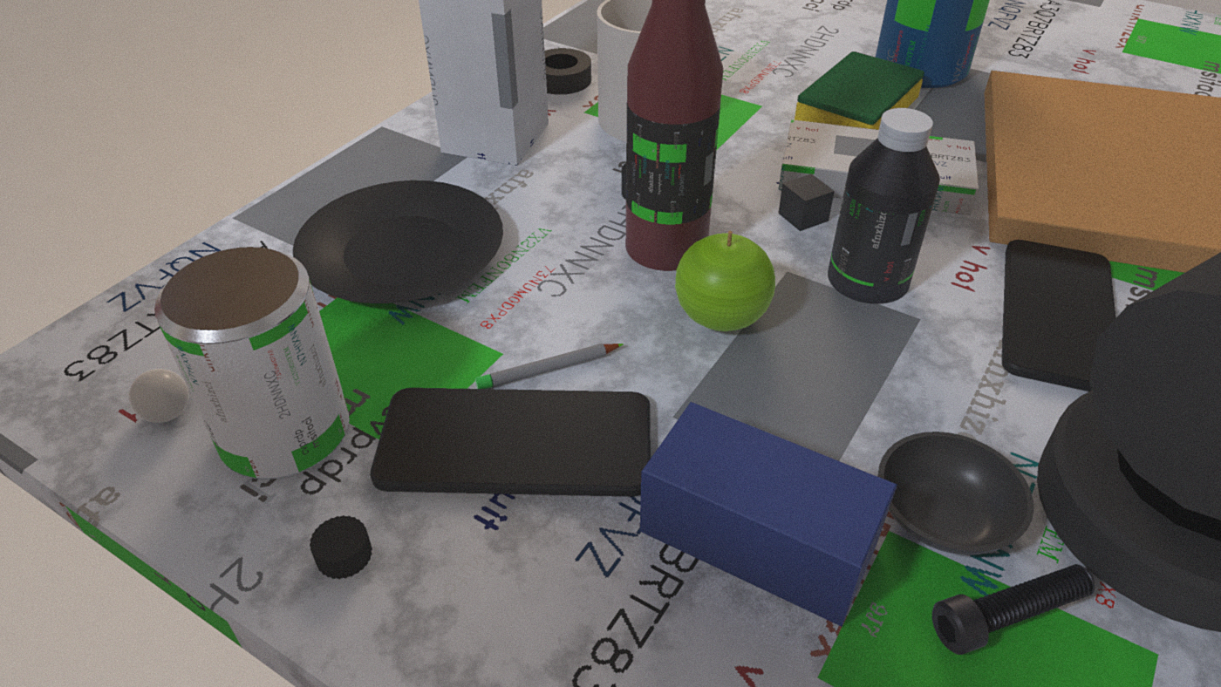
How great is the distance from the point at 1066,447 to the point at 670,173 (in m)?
0.281

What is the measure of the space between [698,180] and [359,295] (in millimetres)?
235

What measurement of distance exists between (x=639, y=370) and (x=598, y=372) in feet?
0.084

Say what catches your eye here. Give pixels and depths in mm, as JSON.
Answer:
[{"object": "bolt", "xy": [1006, 607], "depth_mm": 416}, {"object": "pen", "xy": [544, 365], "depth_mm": 552}]

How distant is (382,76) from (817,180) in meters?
2.434

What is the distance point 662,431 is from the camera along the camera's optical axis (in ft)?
1.712

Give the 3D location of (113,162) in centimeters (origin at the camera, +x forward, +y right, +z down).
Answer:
(245.2, -135.8, -49.5)

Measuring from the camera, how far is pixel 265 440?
47.1 cm

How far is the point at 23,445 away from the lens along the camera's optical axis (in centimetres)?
51.5

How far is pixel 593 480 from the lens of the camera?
48.5 cm

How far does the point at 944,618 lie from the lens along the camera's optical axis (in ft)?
1.385

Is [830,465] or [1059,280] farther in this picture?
[1059,280]

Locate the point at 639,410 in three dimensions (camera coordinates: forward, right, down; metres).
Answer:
(0.523, 0.017, 0.039)

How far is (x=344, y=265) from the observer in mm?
631

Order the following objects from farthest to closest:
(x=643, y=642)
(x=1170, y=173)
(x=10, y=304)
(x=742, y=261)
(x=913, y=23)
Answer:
(x=10, y=304)
(x=913, y=23)
(x=1170, y=173)
(x=742, y=261)
(x=643, y=642)

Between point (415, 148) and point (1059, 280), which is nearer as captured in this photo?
point (1059, 280)

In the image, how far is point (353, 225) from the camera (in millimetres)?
662

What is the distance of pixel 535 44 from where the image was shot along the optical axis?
71.6 centimetres
